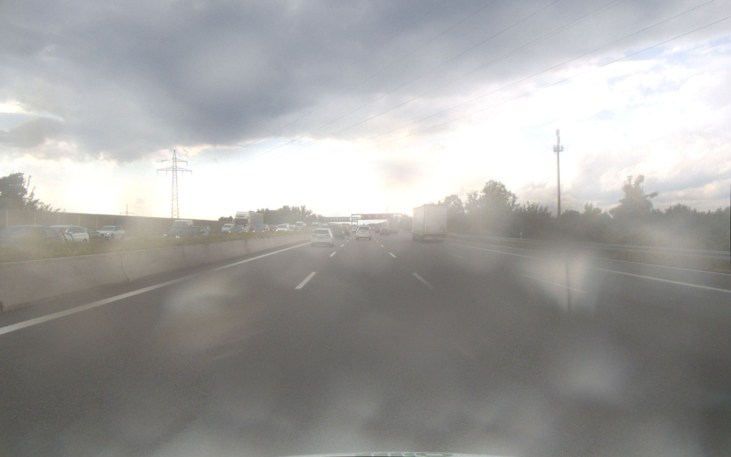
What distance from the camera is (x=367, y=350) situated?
25.9 feet

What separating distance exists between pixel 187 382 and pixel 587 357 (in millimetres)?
4702

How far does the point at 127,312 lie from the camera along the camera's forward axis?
11.2 metres

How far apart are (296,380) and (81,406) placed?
6.50 feet

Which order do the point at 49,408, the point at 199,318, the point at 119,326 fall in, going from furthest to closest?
the point at 199,318
the point at 119,326
the point at 49,408

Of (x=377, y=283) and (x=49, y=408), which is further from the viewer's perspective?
(x=377, y=283)

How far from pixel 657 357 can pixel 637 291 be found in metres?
8.85

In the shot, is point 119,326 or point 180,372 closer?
point 180,372

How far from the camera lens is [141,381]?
614cm

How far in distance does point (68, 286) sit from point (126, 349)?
6789 mm

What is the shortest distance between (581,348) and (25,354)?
7.00 metres

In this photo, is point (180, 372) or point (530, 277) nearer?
point (180, 372)

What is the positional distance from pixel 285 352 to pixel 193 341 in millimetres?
1474

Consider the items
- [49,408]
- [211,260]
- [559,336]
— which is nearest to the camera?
[49,408]

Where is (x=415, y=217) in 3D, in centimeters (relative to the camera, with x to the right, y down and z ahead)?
(474, -74, 6530)

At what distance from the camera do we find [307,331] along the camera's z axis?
9254 mm

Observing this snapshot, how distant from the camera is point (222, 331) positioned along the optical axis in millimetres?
9180

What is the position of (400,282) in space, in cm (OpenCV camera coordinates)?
(84, 159, 1768)

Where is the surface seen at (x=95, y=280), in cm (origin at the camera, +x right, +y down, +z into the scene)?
(-674, 129, 1499)

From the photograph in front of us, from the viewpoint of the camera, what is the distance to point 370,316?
10696mm

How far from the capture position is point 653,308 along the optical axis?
12197 mm

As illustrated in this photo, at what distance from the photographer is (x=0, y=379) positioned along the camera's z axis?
6313mm

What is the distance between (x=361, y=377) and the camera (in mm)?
6507
